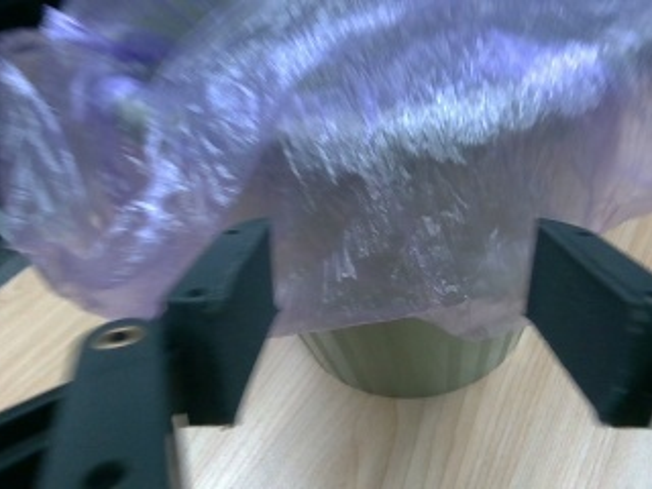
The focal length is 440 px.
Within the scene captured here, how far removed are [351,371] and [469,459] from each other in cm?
7.7

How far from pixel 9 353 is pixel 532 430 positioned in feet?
1.22

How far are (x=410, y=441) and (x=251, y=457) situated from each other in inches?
3.56

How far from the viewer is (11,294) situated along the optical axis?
401 millimetres

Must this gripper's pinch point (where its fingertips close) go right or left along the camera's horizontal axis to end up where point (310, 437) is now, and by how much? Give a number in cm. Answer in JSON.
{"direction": "left", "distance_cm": 2.8}

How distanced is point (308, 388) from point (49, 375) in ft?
0.63

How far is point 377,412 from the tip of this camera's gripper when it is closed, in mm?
168

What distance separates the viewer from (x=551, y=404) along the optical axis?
0.767 ft

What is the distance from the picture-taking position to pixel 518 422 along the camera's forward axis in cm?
23.2

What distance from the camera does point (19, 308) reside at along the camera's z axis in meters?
0.39

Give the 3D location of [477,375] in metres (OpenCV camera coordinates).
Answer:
(0.088, 0.076, 0.248)

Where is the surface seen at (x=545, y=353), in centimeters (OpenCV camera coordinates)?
(13.2, 6.6, 25.4)

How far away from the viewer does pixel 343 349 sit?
0.757 feet

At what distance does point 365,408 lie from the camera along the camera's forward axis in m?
0.26

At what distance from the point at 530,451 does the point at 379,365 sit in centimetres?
9.1

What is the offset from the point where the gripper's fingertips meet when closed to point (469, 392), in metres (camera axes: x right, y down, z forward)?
(0.063, 0.078, 0.137)

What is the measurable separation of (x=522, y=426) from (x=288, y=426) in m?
0.13

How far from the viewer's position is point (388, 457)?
0.24 m

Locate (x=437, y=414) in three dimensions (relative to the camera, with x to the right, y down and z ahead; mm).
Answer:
(63, 96, 245)

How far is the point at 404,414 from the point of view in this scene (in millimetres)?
249

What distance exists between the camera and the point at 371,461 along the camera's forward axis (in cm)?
23.7
